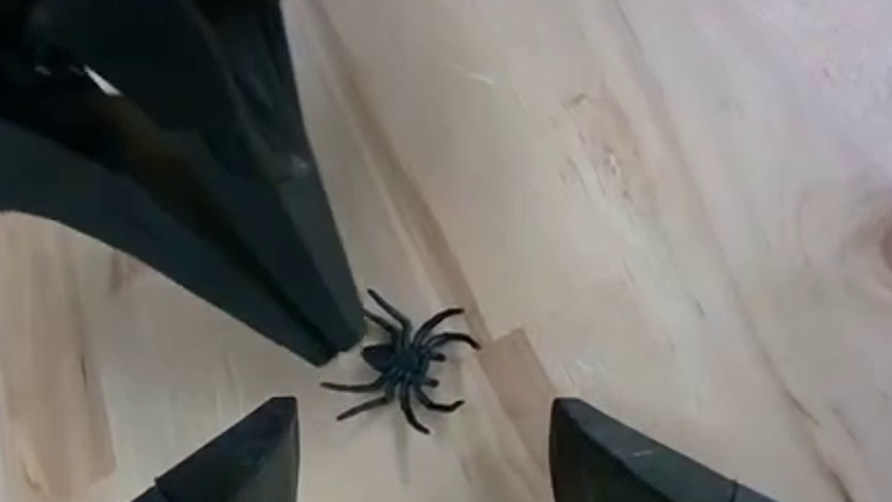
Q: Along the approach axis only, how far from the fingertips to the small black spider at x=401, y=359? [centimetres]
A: 3.4 centimetres ahead.
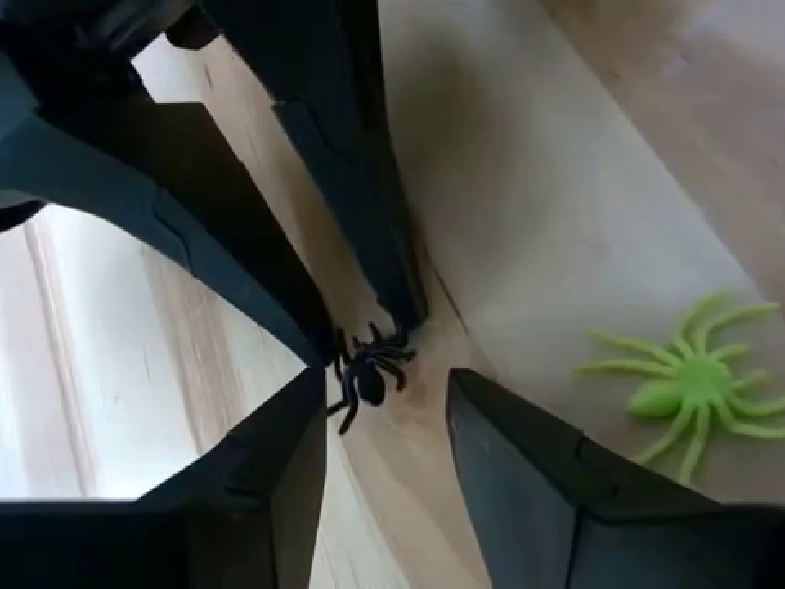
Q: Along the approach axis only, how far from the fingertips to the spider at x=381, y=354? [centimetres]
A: 0.8 centimetres ahead.
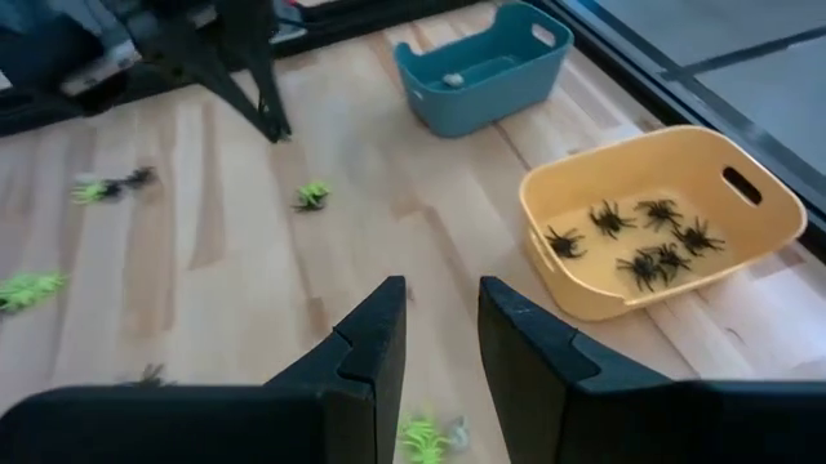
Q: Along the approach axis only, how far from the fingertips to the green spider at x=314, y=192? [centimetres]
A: 25.9 centimetres ahead.
